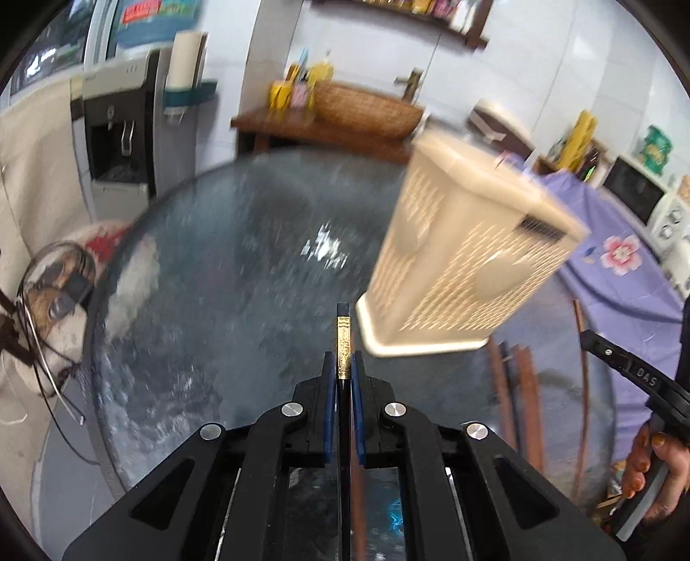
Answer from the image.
Measured from the camera, the spot at pixel (185, 169) is 73.9 cm away.
Relative to the camera, the spot at pixel (338, 155) sits at a depth of 52.5 cm.
The estimated distance from the spot at pixel (181, 213) to the spot at pixel (338, 155) is 37.2 cm.
In the comparison between the spot at pixel (181, 213) and the spot at pixel (158, 259), the closer to the camera is the spot at pixel (158, 259).
